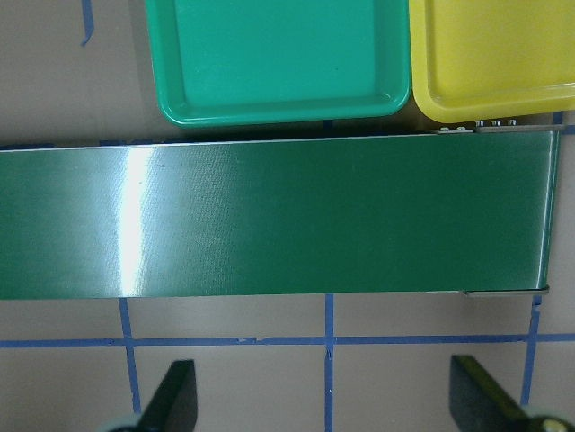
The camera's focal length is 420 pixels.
In your own frame, how far and which ways do you need to move to touch the green tray at (238,62) (mm)? Digits only. Use signs: + is right and up and forward.

[-65, 184, 289]

